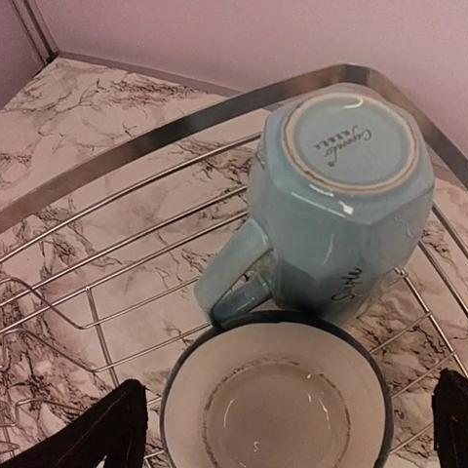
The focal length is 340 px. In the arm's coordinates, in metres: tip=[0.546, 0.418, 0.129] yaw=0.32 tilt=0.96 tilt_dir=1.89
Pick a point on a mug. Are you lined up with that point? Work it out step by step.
Mug: pixel (341, 189)
Spot straight below the gripper: (287, 401)
Gap right in the picture ≈ 0.018 m
Gap up in the picture ≈ 0.060 m
Picture right, in the arm's axes = (cos(yaw), sin(yaw)) = (cos(0.32), sin(0.32)) = (0.949, 0.315)
Picture up, in the arm's axes = (-sin(yaw), cos(yaw)) = (-0.315, 0.949)
Move = gap right × picture right + gap up × picture up = 0.018 × (0.949, 0.315) + 0.060 × (-0.315, 0.949) = (-0.002, 0.063) m
Target = tip + move = (0.546, 0.418) + (-0.002, 0.063) = (0.544, 0.481) m
Length of the move = √((-0.002)² + 0.063²) = 0.063 m
Lined up (within 0.02 m)? 0.063 ≥ 0.02, so no
